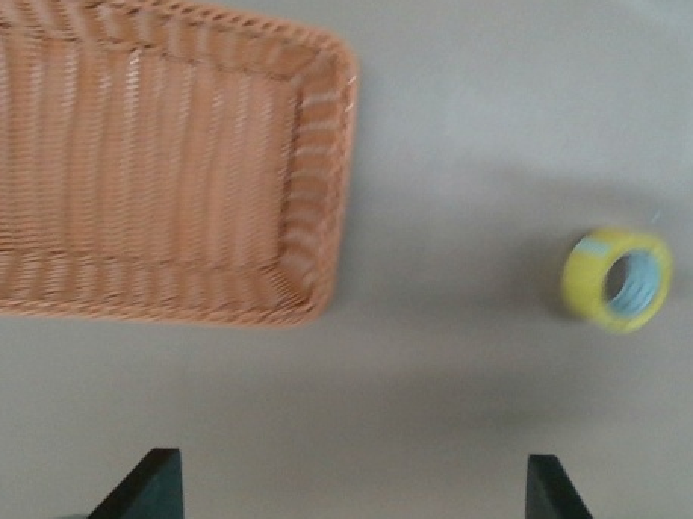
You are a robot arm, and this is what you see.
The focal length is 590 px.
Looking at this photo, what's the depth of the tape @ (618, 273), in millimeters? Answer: 687 mm
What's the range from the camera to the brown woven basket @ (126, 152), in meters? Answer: 0.487 m
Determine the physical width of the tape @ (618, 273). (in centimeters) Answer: 11.8 cm
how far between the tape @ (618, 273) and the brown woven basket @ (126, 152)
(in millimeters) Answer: 537 mm
